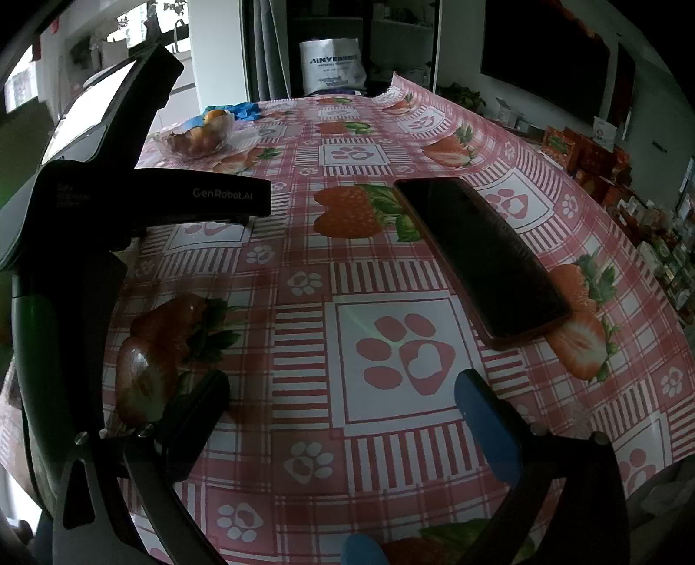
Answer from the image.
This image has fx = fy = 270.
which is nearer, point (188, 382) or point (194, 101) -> point (188, 382)
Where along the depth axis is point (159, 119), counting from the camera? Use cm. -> 101.0
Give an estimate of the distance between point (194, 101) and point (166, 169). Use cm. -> 153.1
